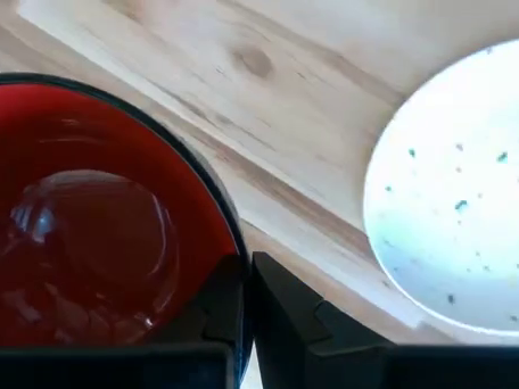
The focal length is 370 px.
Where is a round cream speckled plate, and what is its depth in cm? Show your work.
Location: (472, 182)
Edge pixels: (472, 55), (472, 328)
Span in pixels = 328 - 55 = 273 px
Physical span: about 20.3 cm
Distance = focal length * physical span / span in pixels = 370 * 20.3 / 273 = 27.5 cm
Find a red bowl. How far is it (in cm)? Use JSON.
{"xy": [48, 226], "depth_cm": 13.8}
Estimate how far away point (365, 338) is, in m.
0.06
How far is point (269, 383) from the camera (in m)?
0.08
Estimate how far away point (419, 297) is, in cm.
28.7
